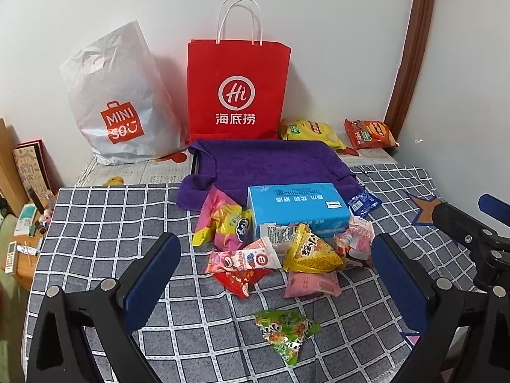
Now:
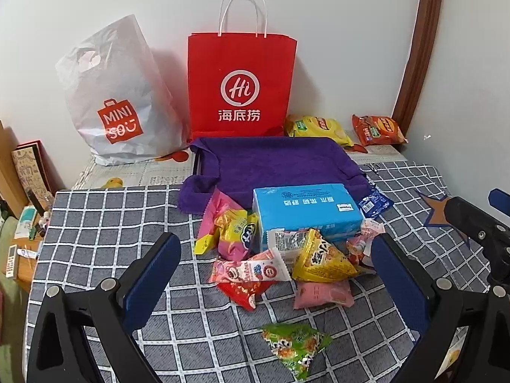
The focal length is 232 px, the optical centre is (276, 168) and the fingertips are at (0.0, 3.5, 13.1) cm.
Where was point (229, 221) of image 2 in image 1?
[225, 214]
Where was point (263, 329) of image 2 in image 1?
[255, 315]
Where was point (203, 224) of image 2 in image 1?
[200, 219]
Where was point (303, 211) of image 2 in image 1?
[294, 207]
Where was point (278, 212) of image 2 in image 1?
[271, 208]
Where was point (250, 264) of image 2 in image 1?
[244, 253]
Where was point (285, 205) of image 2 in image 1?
[277, 202]
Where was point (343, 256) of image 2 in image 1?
[331, 249]
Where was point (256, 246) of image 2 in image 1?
[249, 239]
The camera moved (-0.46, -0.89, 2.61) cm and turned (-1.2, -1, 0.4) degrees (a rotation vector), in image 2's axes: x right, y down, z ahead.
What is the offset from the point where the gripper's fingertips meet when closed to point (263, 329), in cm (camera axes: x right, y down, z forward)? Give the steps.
In image 1: (255, 315)
Lens distortion: too large to triangulate
Depth ≈ 21.4 cm
Right of the camera ≈ -1.4 cm
Down from the camera ≈ 18.0 cm
Offset = (right, down, depth) - fingertips = (-1.4, 18.0, 21.4) - (0.0, 3.5, 13.1) = (-1.4, 14.5, 8.3) cm
If I closed now, would that point be between the fingertips? no
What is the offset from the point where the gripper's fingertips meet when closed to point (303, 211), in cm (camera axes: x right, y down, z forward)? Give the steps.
In image 1: (294, 207)
Lens distortion: small
Corrected for the turn = (294, 207) rotated by (1.2, 1, -0.4) degrees = (298, 202)
Parallax in y = 202 - 211 = -9 px, too small to triangulate
Depth ≈ 32.2 cm
Right of the camera = (x - centre x) × depth / focal length = (303 - 276) × 32.2 / 232 = 3.7 cm
Down from the camera = (y - centre y) × depth / focal length = (211 - 168) × 32.2 / 232 = 6.0 cm
Offset = (right, down, depth) - fingertips = (3.7, 6.0, 32.2) - (0.0, 3.5, 13.1) = (3.7, 2.5, 19.1) cm
If I closed now, would that point be between the fingertips? no
